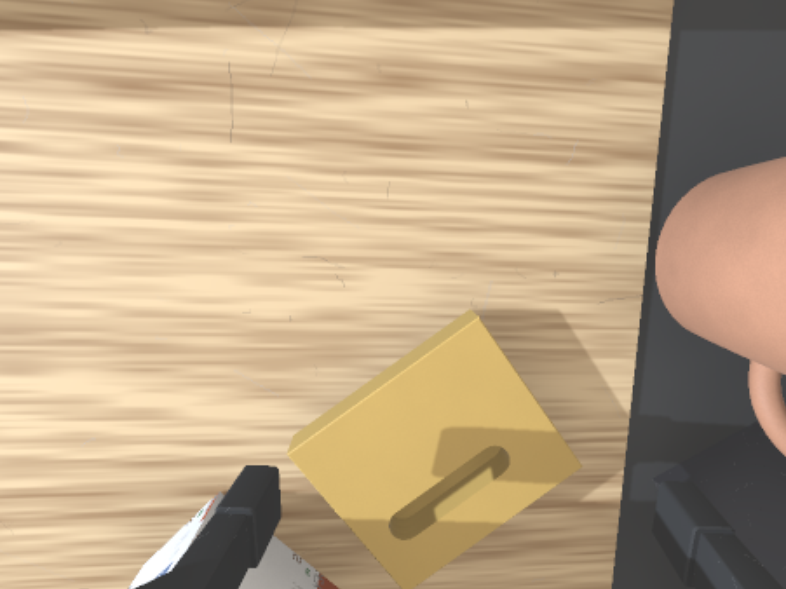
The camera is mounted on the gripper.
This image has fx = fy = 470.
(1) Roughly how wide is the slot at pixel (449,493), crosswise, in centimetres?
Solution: 1.2
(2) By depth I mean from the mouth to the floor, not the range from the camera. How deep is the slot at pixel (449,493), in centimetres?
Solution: 1.3
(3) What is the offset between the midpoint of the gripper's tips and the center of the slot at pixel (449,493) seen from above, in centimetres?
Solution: 1.9
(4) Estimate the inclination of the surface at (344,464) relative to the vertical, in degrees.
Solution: 90
